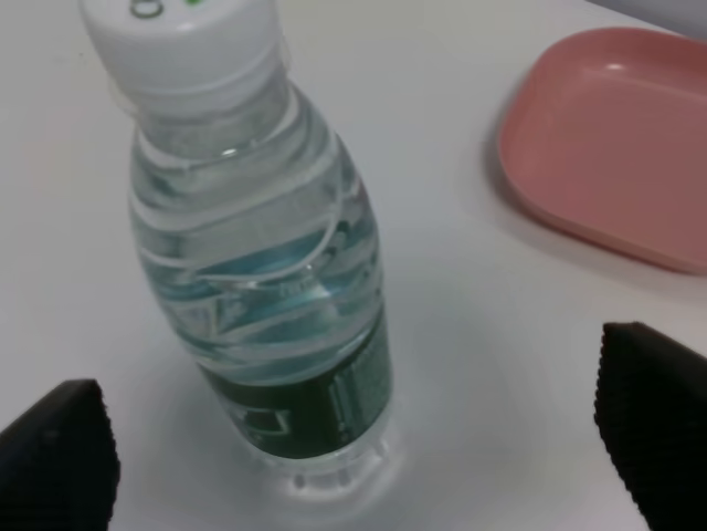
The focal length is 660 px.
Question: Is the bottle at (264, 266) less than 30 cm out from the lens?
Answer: yes

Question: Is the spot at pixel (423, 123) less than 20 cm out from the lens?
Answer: no

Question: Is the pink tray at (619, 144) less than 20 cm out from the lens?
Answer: no

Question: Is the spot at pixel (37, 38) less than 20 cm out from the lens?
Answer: no

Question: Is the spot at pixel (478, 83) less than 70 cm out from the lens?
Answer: yes

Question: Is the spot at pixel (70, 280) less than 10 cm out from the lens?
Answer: no

